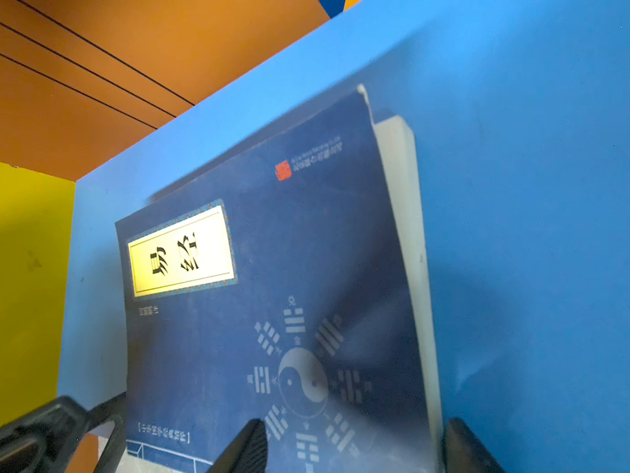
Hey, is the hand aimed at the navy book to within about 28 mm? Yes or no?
No.

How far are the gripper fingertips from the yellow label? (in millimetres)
The yellow label is 114 mm away.

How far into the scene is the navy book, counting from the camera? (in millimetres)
Somewhere near 119 mm.

